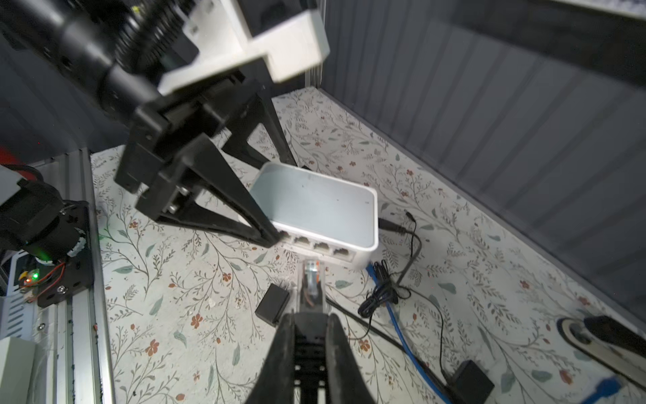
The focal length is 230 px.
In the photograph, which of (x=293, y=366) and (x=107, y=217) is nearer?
(x=293, y=366)

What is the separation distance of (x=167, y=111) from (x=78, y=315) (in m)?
0.436

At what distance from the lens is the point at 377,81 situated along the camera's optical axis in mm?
664

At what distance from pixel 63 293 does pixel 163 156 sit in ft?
1.440

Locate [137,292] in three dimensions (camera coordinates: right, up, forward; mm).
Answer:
(-294, -152, 383)

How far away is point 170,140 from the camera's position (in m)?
0.132

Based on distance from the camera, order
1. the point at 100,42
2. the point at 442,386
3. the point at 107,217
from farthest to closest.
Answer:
the point at 107,217 > the point at 442,386 > the point at 100,42

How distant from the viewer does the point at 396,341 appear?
0.351 metres

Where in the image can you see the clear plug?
(311, 279)

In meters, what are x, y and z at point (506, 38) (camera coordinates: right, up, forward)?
(0.346, 0.262, 0.400)

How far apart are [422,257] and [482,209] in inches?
8.20

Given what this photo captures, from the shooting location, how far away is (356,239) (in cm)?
16.0

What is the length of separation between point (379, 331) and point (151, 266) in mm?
407

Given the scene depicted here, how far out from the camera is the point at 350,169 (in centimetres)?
58.5

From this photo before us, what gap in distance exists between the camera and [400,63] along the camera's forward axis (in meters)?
0.583

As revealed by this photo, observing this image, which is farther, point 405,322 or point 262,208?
point 405,322

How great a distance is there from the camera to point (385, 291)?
38.4 centimetres

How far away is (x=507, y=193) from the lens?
0.495 m
